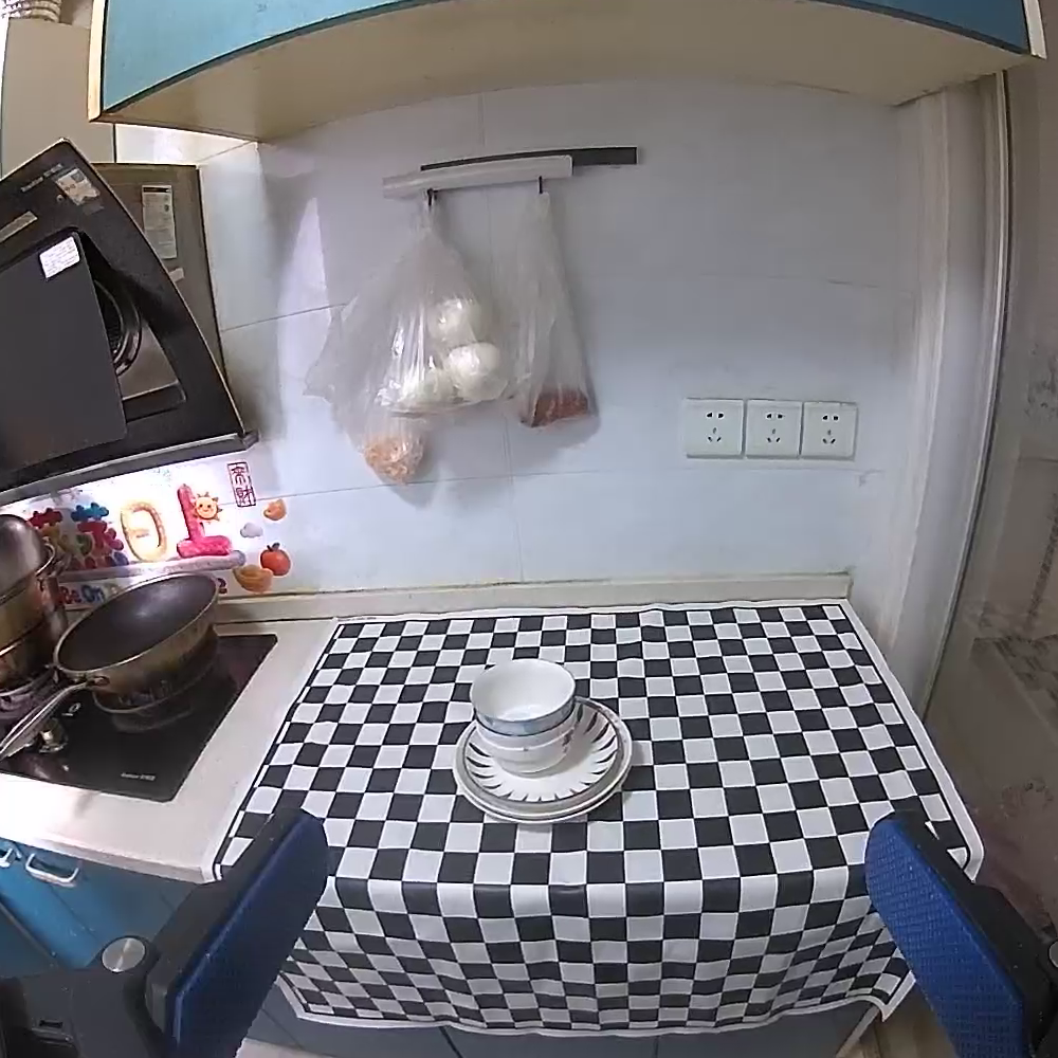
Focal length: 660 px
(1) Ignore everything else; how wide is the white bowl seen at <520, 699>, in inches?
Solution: It's about 4.4 in across.
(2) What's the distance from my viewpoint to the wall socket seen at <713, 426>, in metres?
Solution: Depth: 0.917 m.
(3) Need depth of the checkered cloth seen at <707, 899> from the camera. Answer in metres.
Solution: Close to 0.611 m.
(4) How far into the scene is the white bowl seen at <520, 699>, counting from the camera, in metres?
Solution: It's about 0.690 m away.
